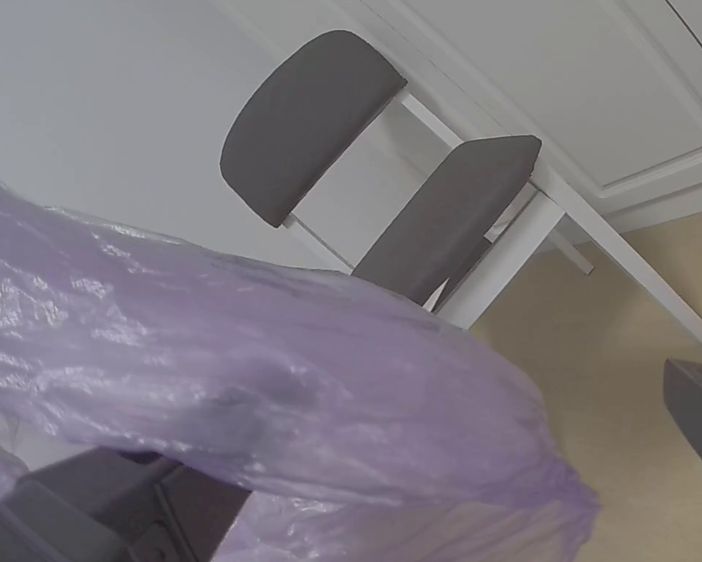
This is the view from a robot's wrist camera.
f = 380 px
Which one is more in the foreground, the spot at (582, 179) or the spot at (641, 18)? the spot at (641, 18)
Which one is more in the foreground, the spot at (142, 113) or the spot at (648, 438)? the spot at (648, 438)
Distance from camera to the spot at (636, 362): does it exceed 100 cm? True or false? false
Depth of the spot at (626, 343) from the viewer? 57.7 cm
I'd like the distance from the camera to the spot at (410, 25). 58.2 cm
